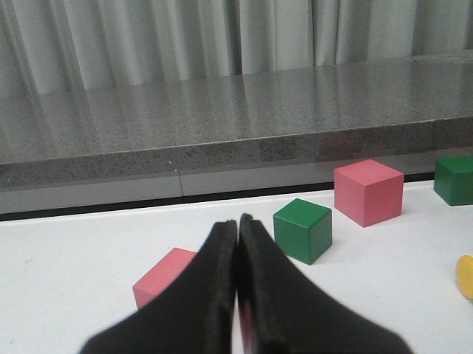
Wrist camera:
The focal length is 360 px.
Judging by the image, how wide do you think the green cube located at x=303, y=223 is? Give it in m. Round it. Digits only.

0.07

